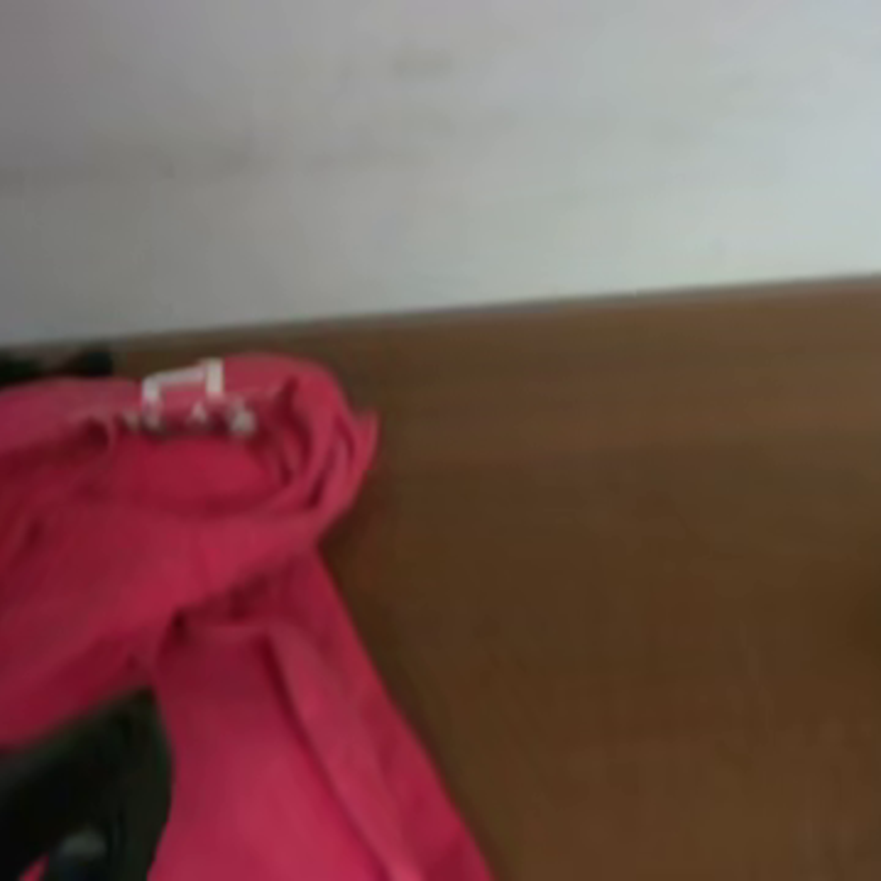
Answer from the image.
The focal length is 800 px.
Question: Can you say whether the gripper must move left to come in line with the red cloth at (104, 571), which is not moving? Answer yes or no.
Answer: Yes.

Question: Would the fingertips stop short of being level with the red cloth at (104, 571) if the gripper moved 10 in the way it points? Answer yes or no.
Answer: No.

